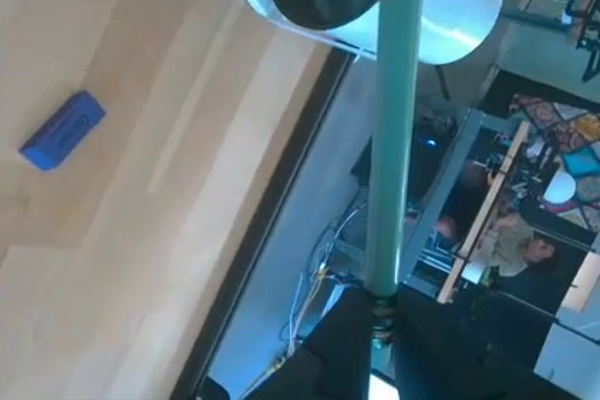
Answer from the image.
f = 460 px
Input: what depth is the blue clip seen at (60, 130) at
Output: 25.6 cm.
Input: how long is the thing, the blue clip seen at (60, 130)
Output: 5.1 cm, roughly.
